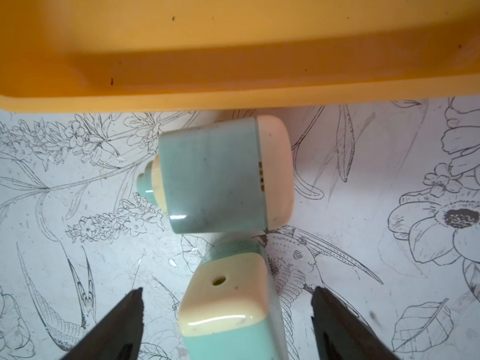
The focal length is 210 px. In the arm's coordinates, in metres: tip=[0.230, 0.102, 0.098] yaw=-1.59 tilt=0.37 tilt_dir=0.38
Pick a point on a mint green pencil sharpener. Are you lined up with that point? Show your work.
Mint green pencil sharpener: pixel (224, 310)
Where the gripper would land: (244, 229)
Gap right in the image ≈ -0.005 m
Gap up in the image ≈ -0.014 m
Image right, in the arm's axes = (cos(yaw), sin(yaw)) = (cos(-1.59), sin(-1.59)) = (-0.019, -1.000)
Image up, in the arm's axes = (-sin(yaw), cos(yaw)) = (1.000, -0.019)
Move = gap right × image right + gap up × image up = -0.005 × (-0.019, -1.000) + (-0.014) × (1.000, -0.019) = (-0.014, 0.005) m
New position = tip + move = (0.230, 0.102) + (-0.014, 0.005) = (0.216, 0.107) m
Distance to move = √((-0.014)² + 0.005²) = 0.015 m
Lined up (within 0.02 m)? 0.015 < 0.02, so yes
